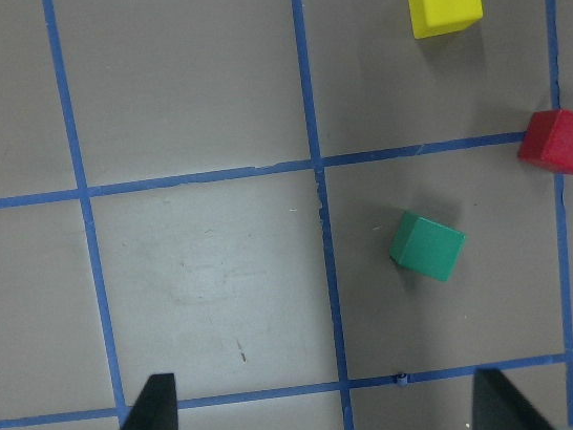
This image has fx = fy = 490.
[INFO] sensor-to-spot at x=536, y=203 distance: 19.6 inches
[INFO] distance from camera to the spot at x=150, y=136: 19.1 inches
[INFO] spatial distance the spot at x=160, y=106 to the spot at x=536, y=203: 15.5 inches
